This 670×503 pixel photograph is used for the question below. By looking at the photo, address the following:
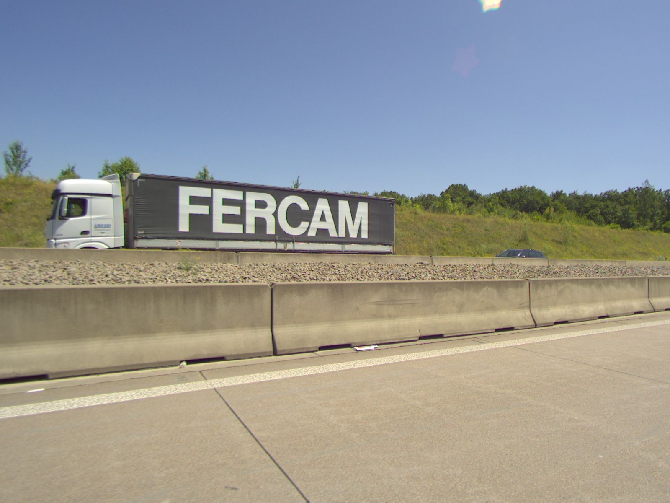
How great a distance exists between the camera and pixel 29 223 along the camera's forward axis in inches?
1020

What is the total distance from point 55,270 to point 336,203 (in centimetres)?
1607

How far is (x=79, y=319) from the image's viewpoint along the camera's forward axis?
5.07 metres

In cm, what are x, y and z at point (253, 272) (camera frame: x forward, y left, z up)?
(805, 159, -39)

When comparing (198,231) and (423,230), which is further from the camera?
(423,230)

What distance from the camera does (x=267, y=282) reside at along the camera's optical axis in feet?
20.5

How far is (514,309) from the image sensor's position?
8.88m

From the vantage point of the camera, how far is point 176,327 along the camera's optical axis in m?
5.60

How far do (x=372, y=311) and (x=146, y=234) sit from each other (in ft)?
44.3

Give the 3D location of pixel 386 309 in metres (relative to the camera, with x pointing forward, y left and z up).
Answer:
(7.20, -0.90, -0.97)

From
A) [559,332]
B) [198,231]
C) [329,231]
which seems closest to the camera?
[559,332]

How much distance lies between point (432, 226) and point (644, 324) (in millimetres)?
36535

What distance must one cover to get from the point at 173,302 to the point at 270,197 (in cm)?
1492

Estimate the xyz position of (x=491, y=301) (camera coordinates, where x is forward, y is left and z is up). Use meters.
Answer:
(8.54, -3.29, -1.01)

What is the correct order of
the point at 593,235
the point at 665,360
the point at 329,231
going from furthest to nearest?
the point at 593,235 > the point at 329,231 > the point at 665,360

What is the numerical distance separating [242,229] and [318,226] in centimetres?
401

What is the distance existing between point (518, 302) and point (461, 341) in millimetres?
2610

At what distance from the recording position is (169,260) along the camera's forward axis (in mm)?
8599

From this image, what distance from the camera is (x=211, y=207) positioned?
18.7m

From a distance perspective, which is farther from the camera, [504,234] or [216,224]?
[504,234]

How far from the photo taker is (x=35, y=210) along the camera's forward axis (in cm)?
2693

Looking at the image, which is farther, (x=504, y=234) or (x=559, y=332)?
(x=504, y=234)

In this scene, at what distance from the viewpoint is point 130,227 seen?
17130 millimetres
